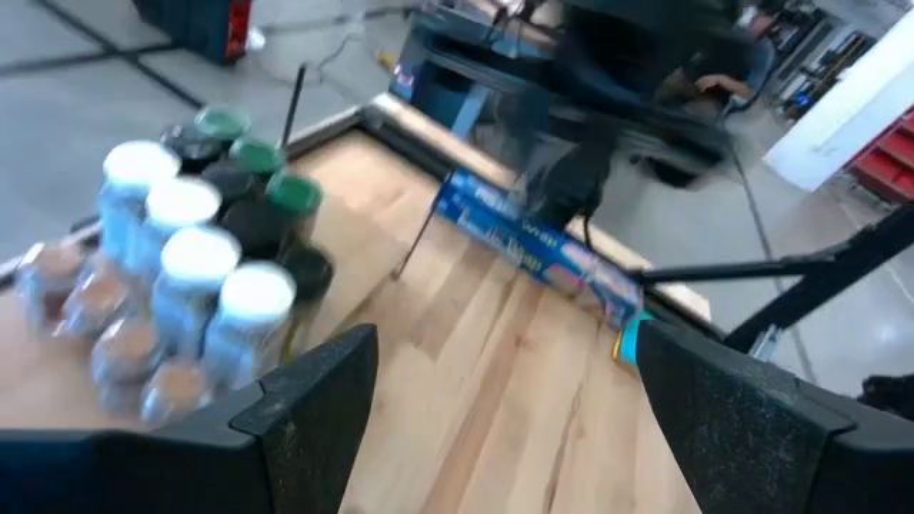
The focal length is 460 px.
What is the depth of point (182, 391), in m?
0.292
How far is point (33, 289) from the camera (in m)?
0.306
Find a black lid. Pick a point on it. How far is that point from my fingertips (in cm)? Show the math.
Where the fingertips would meet: at (502, 341), depth ≈ 11.0 cm
Black lid: at (306, 261), depth ≈ 34.8 cm
Forward = object depth − fingertip depth = 34.8 − 11.0 = 23.8 cm
Right of the fingertips ≈ -12.6 cm
Down from the fingertips ≈ -1.8 cm
Distance = √(forward² + right² + down²) = √(23.8² + (-12.6)² + (-1.8)²) = 27.0 cm
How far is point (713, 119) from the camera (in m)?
0.250
